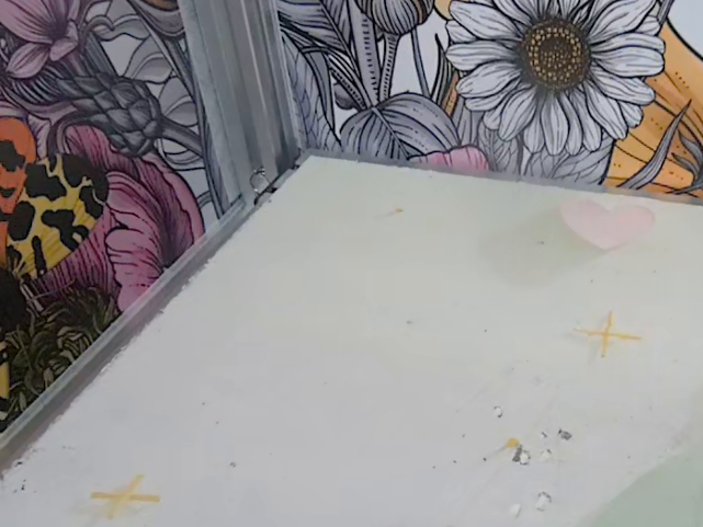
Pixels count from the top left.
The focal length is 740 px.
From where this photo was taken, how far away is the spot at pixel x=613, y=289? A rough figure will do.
34 cm
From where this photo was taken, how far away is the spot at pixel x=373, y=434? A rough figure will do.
29 cm
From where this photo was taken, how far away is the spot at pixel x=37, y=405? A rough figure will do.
41 cm
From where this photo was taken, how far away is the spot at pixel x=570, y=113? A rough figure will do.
45 cm
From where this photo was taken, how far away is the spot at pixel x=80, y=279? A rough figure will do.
43 cm
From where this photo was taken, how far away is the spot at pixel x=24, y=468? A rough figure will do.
30 cm
